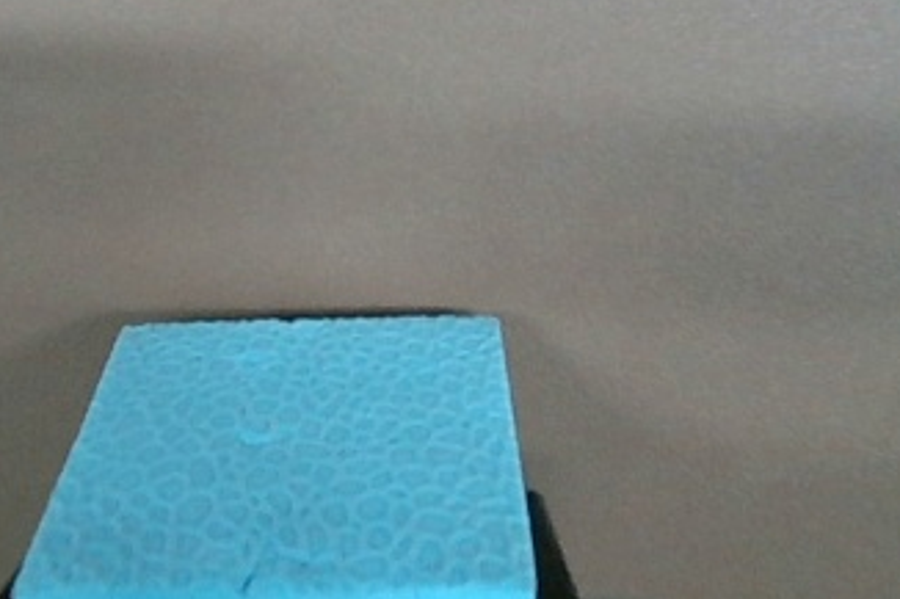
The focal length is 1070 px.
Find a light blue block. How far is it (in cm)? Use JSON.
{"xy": [271, 594], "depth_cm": 11.4}
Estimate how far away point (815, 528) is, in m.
0.18
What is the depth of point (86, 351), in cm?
18.2
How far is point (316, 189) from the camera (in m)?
0.17
